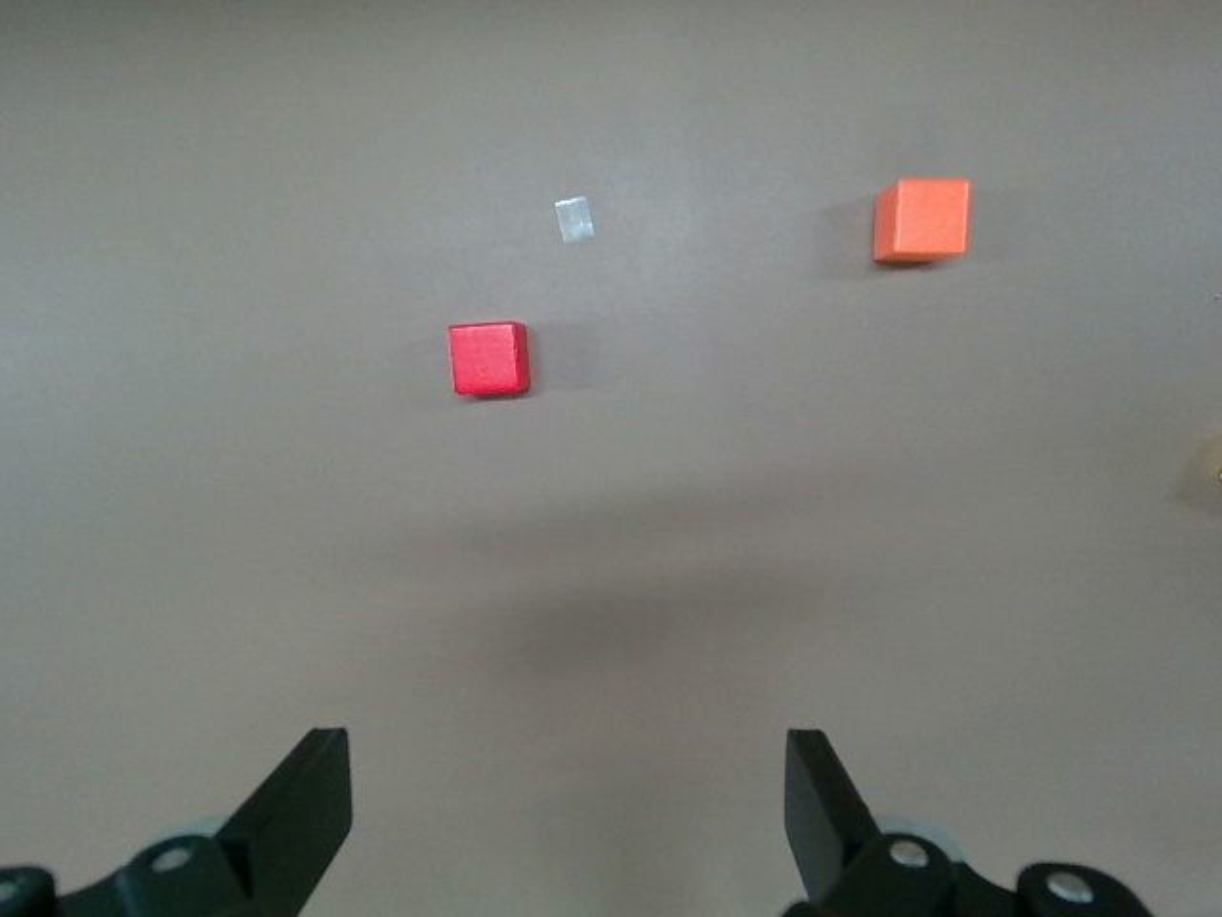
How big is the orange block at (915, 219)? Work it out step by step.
Physical size ≈ 6.1 cm
Opposite edges: (875, 219), (967, 219)
Size in pixels = 967 - 875 = 92 px
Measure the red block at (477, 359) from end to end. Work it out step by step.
Physical size ≈ 5.5 cm
Opposite edges: (450, 362), (528, 356)
Size in pixels = √((528 - 450)² + (362 - 356)²) = 78 px
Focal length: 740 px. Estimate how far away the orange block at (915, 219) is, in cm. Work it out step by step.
Depth = focal length × physical size / size in pixels = 740 × 6.1 / 92 = 49.1 cm
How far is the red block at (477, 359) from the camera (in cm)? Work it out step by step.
Depth = focal length × physical size / size in pixels = 740 × 5.5 / 78 = 52.2 cm
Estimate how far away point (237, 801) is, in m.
0.64
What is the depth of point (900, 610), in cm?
60.3
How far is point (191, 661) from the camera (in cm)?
61.5
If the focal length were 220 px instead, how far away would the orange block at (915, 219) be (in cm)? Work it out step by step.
Depth = focal length × physical size / size in pixels = 220 × 6.1 / 92 = 14.6 cm
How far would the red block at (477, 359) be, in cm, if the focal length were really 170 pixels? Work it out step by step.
Depth = focal length × physical size / size in pixels = 170 × 5.5 / 78 = 12.0 cm
